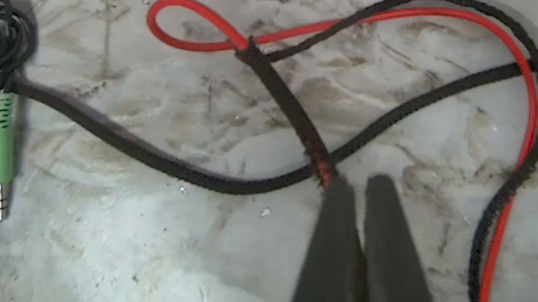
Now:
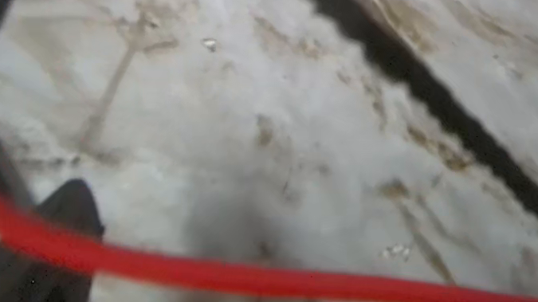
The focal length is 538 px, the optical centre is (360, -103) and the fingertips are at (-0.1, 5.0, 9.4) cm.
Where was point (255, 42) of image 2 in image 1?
out of view
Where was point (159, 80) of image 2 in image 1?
[127, 30]
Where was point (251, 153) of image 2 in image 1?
[185, 41]
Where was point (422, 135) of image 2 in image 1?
out of view
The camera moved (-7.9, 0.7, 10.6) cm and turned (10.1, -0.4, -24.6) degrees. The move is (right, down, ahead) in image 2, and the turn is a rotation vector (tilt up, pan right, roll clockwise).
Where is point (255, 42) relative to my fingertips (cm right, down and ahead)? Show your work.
In image 1: out of view, so can't triangulate
Estimated depth ~ 14.2 cm
Right of the camera ~ -2.8 cm
Down from the camera ~ 3.6 cm
From the fingertips = (right, down, depth) - fingertips = (-2.8, 3.6, 14.2) - (-0.1, 5.0, 9.4) = (-2.7, -1.4, 4.8) cm
If I closed now, would that point be between the fingertips? no
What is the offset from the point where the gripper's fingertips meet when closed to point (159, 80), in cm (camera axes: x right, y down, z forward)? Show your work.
In image 1: (127, 30)
Lens distortion: small, but non-square pixels can throw off triangulation
Estimated depth ~ 13.6 cm
Right of the camera ~ -5.1 cm
Down from the camera ~ 4.3 cm
From the fingertips = (right, down, depth) - fingertips = (-5.1, 4.3, 13.6) - (-0.1, 5.0, 9.4) = (-5.0, -0.7, 4.2) cm
If I closed now, would that point be between the fingertips? no
